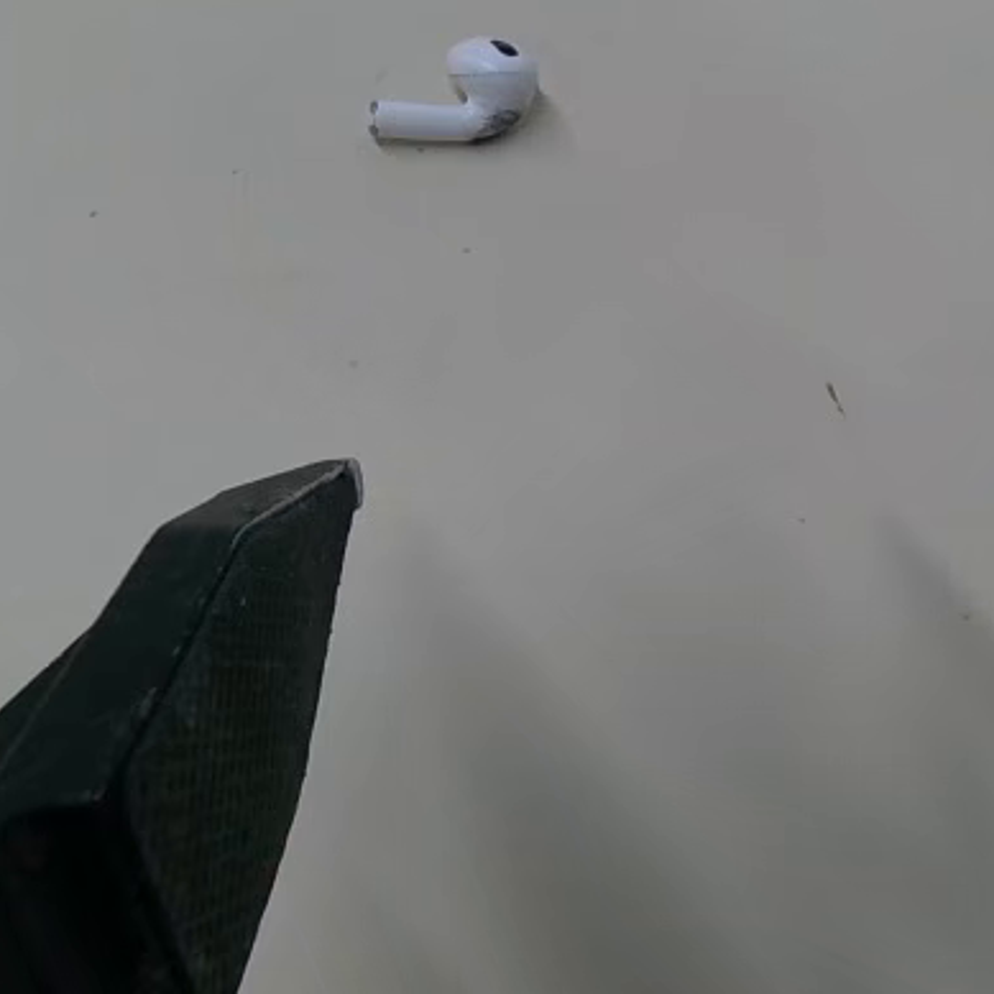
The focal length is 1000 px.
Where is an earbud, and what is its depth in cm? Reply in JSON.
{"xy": [494, 85], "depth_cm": 17.3}
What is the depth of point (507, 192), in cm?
16.9
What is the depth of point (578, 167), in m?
0.17
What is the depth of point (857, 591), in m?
0.14
